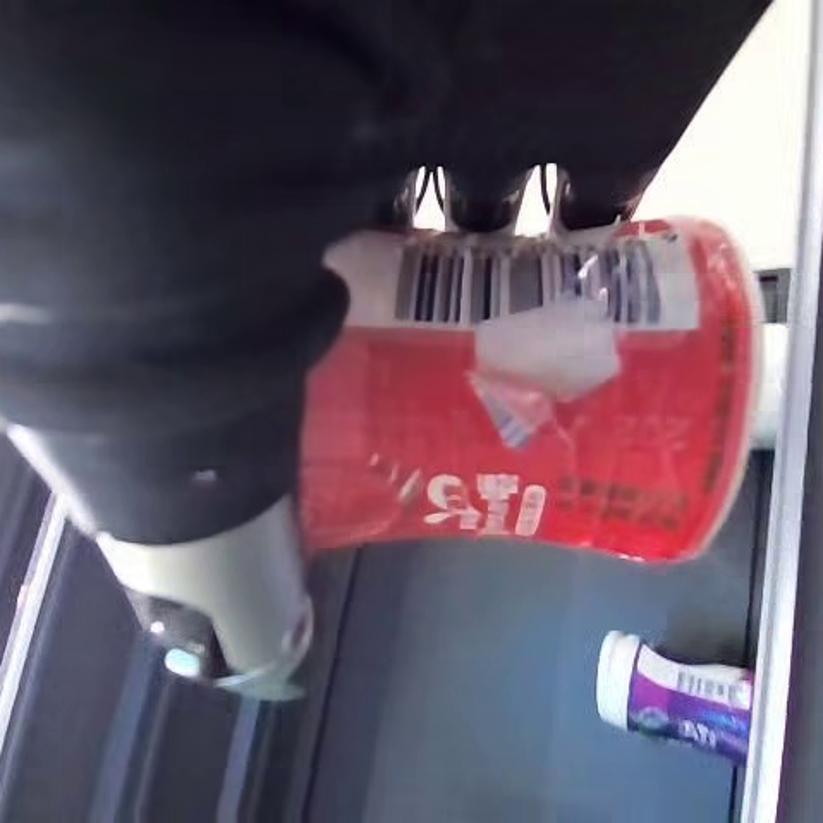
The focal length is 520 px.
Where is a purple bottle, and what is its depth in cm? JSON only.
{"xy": [682, 696], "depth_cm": 30.1}
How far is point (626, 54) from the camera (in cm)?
6.2
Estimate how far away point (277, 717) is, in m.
0.49
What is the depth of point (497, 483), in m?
0.09
